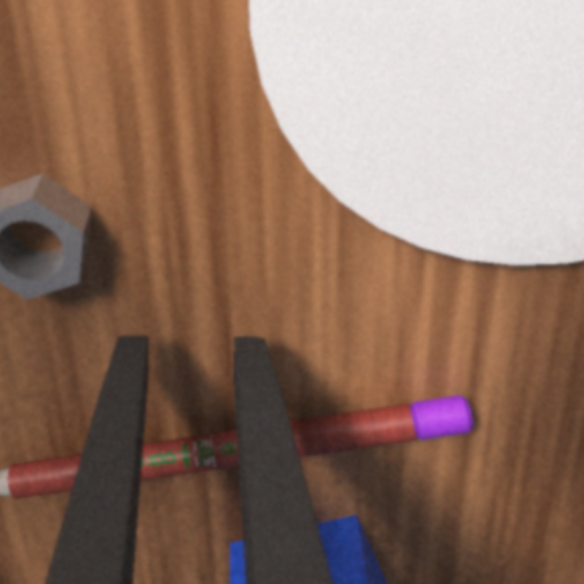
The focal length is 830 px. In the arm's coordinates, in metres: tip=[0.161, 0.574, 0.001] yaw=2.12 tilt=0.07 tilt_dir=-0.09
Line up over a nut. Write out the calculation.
Nut: at (23, 259)
Where the gripper would land: (193, 324)
Error right in the picture ≈ -0.033 m
Error up in the picture ≈ 0.018 m
Picture right, in the arm's axes = (cos(yaw), sin(yaw)) = (cos(2.12), sin(2.12)) = (-0.522, 0.853)
Picture up, in the arm's axes = (-sin(yaw), cos(yaw)) = (-0.853, -0.522)
Move = error right × picture right + error up × picture up = -0.033 × (-0.522, 0.853) + 0.018 × (-0.853, -0.522) = (0.002, -0.038) m
New position = tip + move = (0.161, 0.574) + (0.002, -0.038) = (0.163, 0.536) m
Distance to move = √(0.002² + (-0.038)²) = 0.038 m
Already lined up (within 0.02 m)? 0.038 ≥ 0.02, so no
